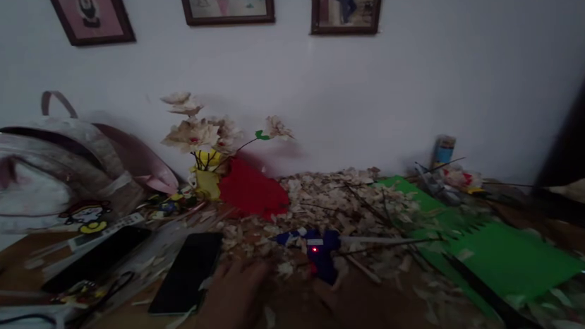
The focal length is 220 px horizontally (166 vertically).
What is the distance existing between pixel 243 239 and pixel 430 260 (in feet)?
1.124

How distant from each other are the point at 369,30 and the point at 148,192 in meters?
0.794

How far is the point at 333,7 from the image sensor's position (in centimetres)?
40.6

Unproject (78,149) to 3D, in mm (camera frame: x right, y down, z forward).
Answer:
(-493, -46, 499)

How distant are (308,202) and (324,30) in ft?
1.788

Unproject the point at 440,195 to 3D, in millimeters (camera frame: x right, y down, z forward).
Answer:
(374, 98, 602)

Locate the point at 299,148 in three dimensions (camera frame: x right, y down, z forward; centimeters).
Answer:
(2.1, -6.4, 66.1)

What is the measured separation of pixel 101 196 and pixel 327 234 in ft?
1.542

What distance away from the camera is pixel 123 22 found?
0.421 m

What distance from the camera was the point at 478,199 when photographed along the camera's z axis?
610mm

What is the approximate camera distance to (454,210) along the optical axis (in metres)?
0.547

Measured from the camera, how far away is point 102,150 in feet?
1.566

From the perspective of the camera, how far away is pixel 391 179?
644 millimetres

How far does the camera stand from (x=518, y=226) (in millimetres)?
507

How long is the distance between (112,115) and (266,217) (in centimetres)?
56.6

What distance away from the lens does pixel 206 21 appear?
0.424m

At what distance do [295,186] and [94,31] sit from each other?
703mm

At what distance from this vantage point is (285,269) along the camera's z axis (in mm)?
329
